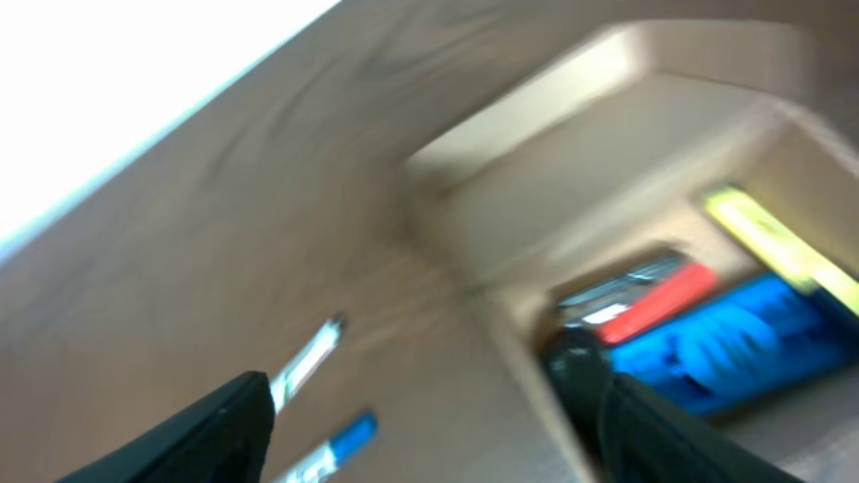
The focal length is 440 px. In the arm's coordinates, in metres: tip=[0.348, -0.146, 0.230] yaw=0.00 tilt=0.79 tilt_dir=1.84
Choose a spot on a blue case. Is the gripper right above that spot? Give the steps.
Blue case: pixel (756, 342)
Going straight down, the gripper lands at: (518, 384)
Error right in the image ≈ 0.143 m
Error up in the image ≈ 0.024 m
Image right, in the arm's axes = (cos(yaw), sin(yaw)) = (cos(0.00), sin(0.00)) = (1.000, 0.000)
Image up, in the arm's axes = (-sin(yaw), cos(yaw)) = (0.000, 1.000)
Move = error right × image right + error up × image up = 0.143 × (1.000, 0.000) + 0.024 × (0.000, 1.000) = (0.143, 0.024) m
Target = tip + move = (0.348, -0.146) + (0.143, 0.024) = (0.491, -0.122) m
Length of the move = √(0.143² + 0.024²) = 0.145 m
Lined up (within 0.02 m)? 0.145 ≥ 0.02, so no
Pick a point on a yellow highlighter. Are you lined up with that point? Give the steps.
Yellow highlighter: pixel (788, 255)
Going straight down, the gripper lands at: (518, 384)
Error right in the image ≈ 0.167 m
Error up in the image ≈ 0.074 m
Image right, in the arm's axes = (cos(yaw), sin(yaw)) = (cos(0.00), sin(0.00)) = (1.000, 0.000)
Image up, in the arm's axes = (-sin(yaw), cos(yaw)) = (0.000, 1.000)
Move = error right × image right + error up × image up = 0.167 × (1.000, 0.000) + 0.074 × (0.000, 1.000) = (0.167, 0.074) m
Target = tip + move = (0.348, -0.146) + (0.167, 0.074) = (0.515, -0.072) m
Length of the move = √(0.167² + 0.074²) = 0.183 m
Lined up (within 0.02 m)? 0.183 ≥ 0.02, so no
